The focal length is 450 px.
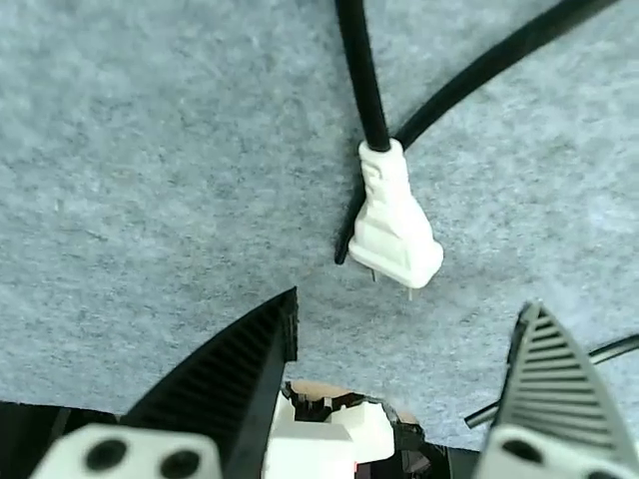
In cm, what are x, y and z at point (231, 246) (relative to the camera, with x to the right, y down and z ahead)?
(-2.7, 0.2, 14.0)

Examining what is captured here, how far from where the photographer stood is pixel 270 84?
95mm

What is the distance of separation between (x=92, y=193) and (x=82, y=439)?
0.233ft

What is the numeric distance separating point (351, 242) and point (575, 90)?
0.07 meters

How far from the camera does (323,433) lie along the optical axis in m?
0.22

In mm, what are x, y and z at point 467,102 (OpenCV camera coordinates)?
(32, -30, 98)

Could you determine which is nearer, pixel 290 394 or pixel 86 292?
pixel 86 292

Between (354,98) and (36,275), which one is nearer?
(354,98)

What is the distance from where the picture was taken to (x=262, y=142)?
0.353 ft

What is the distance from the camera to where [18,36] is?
88mm

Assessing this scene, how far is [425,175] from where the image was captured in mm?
115

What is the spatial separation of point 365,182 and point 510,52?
4.2cm

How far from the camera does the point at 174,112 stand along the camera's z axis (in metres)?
0.10

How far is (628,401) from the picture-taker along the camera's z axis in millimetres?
233

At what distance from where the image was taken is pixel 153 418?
82 millimetres

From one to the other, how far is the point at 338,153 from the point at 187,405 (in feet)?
0.21

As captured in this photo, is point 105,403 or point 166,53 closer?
point 166,53

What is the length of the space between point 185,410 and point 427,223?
0.08 metres

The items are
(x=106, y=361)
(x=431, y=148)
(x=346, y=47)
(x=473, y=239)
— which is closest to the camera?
(x=346, y=47)

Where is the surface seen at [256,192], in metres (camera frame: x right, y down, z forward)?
(-0.017, -0.013, 0.121)

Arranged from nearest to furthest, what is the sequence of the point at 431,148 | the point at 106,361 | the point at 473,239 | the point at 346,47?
1. the point at 346,47
2. the point at 431,148
3. the point at 473,239
4. the point at 106,361

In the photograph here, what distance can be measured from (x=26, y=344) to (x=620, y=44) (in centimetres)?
23.7

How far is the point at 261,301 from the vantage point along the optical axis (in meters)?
0.17
